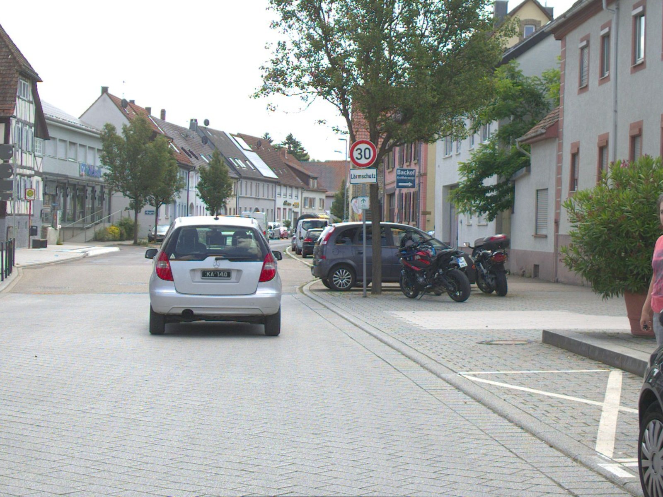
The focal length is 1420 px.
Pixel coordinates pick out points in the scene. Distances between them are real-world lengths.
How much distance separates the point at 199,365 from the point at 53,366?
4.93 feet

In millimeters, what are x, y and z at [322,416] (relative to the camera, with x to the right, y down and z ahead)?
(-72, 1288, 10979)

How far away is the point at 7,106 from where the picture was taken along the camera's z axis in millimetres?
69012

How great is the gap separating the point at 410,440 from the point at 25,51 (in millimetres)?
63882

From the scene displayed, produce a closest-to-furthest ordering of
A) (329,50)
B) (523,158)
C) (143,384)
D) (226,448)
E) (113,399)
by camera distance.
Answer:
(226,448) < (113,399) < (143,384) < (329,50) < (523,158)

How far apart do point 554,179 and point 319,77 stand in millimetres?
13465

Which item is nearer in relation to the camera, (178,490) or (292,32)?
(178,490)

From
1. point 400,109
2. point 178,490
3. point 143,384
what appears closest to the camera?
point 178,490

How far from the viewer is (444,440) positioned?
9.78 m

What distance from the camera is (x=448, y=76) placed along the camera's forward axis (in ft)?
98.0

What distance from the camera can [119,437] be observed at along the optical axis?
32.2 feet

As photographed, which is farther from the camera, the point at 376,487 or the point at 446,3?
the point at 446,3

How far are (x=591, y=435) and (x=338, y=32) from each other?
71.5ft

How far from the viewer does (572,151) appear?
40.0 m

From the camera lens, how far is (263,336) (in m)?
18.5

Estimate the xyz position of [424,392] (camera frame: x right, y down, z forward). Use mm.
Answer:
(829, 1277, 12727)

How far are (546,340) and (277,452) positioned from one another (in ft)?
28.9

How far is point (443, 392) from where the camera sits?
499 inches

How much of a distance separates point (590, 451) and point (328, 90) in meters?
22.7

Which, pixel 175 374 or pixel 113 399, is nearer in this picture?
pixel 113 399

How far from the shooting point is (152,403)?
11.5 meters

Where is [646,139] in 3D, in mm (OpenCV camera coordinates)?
(7067, -2434, 31989)

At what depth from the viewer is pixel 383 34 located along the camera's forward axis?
28.3m
